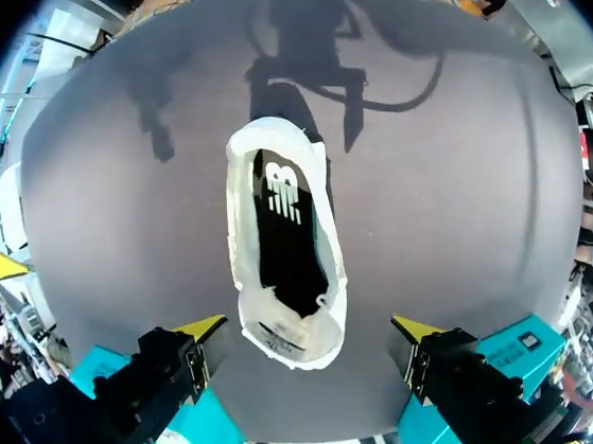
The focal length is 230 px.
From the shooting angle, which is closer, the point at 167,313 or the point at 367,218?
the point at 367,218

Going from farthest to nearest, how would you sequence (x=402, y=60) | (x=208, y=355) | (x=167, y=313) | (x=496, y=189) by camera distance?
(x=167, y=313), (x=496, y=189), (x=402, y=60), (x=208, y=355)

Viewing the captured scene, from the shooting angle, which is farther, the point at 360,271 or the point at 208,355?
the point at 360,271

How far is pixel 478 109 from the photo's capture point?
8.31 inches

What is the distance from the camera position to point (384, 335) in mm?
284

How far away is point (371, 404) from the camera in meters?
0.324

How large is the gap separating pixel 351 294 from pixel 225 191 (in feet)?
0.658

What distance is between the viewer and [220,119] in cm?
23.3

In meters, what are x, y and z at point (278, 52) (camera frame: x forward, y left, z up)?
(0.213, 0.025, 0.205)

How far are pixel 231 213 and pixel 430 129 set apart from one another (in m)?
0.246

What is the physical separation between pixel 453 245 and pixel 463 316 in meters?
0.144

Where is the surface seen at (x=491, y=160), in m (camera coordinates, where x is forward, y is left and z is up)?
(0.225, -0.280, 0.096)

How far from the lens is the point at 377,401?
0.322m

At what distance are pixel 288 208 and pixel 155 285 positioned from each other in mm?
243

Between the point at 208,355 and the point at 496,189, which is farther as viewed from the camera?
the point at 496,189

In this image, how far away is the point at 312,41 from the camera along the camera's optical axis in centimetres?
20.9

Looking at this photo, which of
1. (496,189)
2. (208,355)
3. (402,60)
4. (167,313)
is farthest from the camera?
(167,313)

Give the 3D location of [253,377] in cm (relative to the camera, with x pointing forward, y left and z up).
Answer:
(31.2, 7.9, -26.5)

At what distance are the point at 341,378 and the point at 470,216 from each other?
1.078ft

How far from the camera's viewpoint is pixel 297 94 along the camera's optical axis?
22.5 cm

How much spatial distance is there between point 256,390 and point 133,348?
0.902ft

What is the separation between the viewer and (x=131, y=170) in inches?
9.75

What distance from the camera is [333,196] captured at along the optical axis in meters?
0.246
